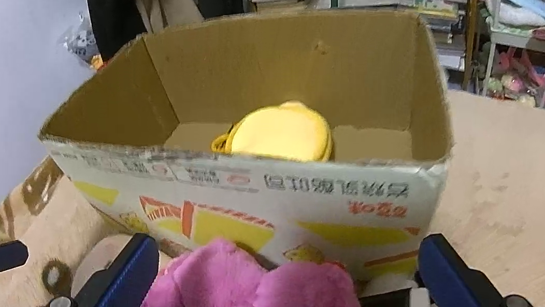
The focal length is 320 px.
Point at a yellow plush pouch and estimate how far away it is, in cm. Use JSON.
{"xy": [288, 130], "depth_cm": 23.0}
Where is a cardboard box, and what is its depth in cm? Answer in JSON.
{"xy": [133, 135], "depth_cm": 26.7}
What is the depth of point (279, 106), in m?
0.27
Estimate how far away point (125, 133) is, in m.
0.26
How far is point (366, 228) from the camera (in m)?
0.14
